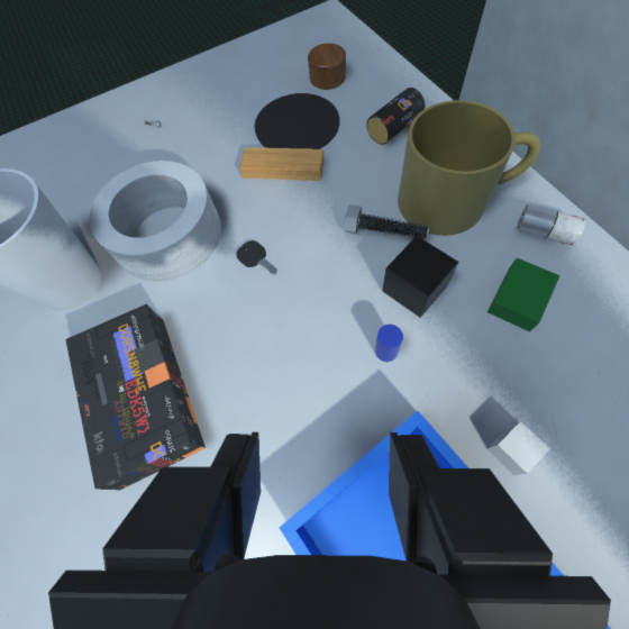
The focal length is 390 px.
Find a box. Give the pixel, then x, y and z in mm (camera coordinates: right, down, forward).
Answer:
[131,399], at (-141, 66, 302)

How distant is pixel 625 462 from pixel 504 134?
277mm

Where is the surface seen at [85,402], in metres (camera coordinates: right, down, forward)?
(-0.178, 0.069, 0.303)

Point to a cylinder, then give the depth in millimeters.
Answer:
(389, 343), 305 millimeters

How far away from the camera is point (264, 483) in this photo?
0.990ft

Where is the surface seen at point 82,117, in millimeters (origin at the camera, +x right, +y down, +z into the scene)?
(-301, -256, 507)

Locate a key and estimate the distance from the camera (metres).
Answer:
(254, 256), 0.388 metres

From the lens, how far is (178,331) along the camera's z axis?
0.363 metres

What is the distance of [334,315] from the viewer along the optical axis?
0.358m

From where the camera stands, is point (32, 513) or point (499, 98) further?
point (499, 98)

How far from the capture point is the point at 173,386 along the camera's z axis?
306 mm

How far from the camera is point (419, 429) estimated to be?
0.890ft

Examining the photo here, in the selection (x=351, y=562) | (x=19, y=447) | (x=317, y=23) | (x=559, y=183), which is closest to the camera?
(x=351, y=562)

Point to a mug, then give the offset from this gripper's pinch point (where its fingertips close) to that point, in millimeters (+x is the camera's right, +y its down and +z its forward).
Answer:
[457,148], offset (140, -216, 259)

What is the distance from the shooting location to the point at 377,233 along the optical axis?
39.3cm

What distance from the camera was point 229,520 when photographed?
0.099 meters

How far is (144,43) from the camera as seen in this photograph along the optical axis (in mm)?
1772

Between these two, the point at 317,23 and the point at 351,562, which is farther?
the point at 317,23

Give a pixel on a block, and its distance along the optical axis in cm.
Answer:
[523, 294], 33.1 cm

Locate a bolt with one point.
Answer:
(380, 224)

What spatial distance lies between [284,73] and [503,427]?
0.492 m

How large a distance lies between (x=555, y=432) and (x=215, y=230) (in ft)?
1.138

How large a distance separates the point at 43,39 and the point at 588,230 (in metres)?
2.462
